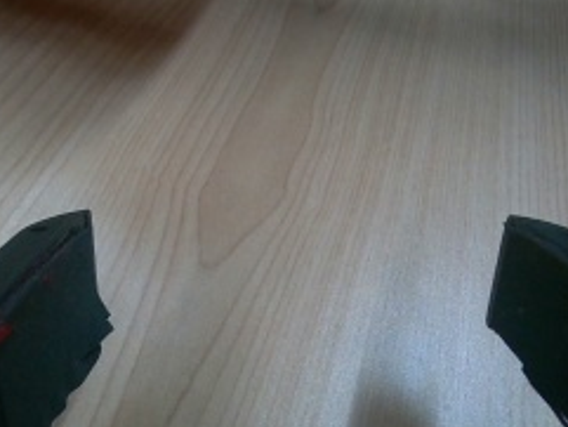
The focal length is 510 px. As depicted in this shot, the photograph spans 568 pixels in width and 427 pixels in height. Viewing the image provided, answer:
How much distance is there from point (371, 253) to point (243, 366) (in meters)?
0.047

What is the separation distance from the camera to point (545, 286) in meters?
0.085

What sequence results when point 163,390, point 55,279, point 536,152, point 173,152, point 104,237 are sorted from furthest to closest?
point 536,152 > point 173,152 > point 104,237 > point 163,390 > point 55,279

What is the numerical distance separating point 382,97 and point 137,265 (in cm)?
10.3

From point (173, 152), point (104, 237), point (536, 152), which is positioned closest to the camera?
point (104, 237)

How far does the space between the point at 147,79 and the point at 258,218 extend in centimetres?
6.8

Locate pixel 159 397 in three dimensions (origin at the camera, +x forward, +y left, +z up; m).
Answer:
(0.109, 0.027, -0.040)

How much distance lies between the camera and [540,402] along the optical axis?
0.395ft

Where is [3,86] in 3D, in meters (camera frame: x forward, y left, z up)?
(0.161, 0.092, 0.042)

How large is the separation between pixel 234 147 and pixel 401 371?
80 mm

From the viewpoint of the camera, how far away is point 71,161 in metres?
0.145

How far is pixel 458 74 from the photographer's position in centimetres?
19.4

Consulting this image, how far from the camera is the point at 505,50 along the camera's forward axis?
20.7 cm

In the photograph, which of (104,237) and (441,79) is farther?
(441,79)

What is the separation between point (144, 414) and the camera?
0.106m

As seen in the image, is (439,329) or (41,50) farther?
(41,50)

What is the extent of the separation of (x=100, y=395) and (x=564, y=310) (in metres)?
0.090

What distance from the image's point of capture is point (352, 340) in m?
0.123

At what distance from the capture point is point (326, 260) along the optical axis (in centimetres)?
13.6

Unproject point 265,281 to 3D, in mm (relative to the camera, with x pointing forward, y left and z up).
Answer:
(130, 5, -17)

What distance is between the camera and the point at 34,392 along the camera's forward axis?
0.069 m

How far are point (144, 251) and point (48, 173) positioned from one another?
0.039 metres

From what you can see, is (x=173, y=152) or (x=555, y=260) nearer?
(x=555, y=260)
